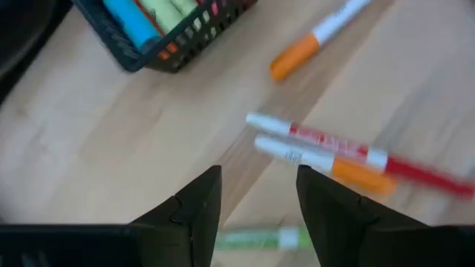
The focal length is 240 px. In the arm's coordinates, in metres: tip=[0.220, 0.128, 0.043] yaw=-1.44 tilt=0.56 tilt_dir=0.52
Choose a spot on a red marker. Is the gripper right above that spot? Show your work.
Red marker: pixel (356, 150)
Going straight down, the gripper lands at: (273, 177)
Error right in the picture ~ 0.051 m
Error up in the picture ~ 0.015 m
Picture right, in the arm's axes = (cos(yaw), sin(yaw)) = (cos(-1.44), sin(-1.44)) = (0.130, -0.991)
Picture up, in the arm's axes = (-sin(yaw), cos(yaw)) = (0.991, 0.130)
Move = error right * picture right + error up * picture up = 0.051 * (0.130, -0.991) + 0.015 * (0.991, 0.130) = (0.021, -0.049) m
Goal = tip + move = (0.220, 0.128) + (0.021, -0.049) = (0.241, 0.079) m
Length of the move = sqrt(0.021**2 + (-0.049)**2) = 0.053 m
Lined up (within 0.02 m)? 0.053 >= 0.02, so no
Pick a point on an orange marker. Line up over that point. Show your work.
Orange marker: pixel (326, 161)
Going straight down, the gripper lands at: (273, 177)
Error right in the picture ~ 0.033 m
Error up in the picture ~ 0.010 m
Picture right, in the arm's axes = (cos(yaw), sin(yaw)) = (cos(-1.44), sin(-1.44)) = (0.130, -0.991)
Picture up, in the arm's axes = (-sin(yaw), cos(yaw)) = (0.991, 0.130)
Move = error right * picture right + error up * picture up = 0.033 * (0.130, -0.991) + 0.010 * (0.991, 0.130) = (0.014, -0.031) m
Goal = tip + move = (0.220, 0.128) + (0.014, -0.031) = (0.234, 0.097) m
Length of the move = sqrt(0.014**2 + (-0.031)**2) = 0.034 m
Lined up before the move (within 0.02 m)? 0.034 >= 0.02, so no
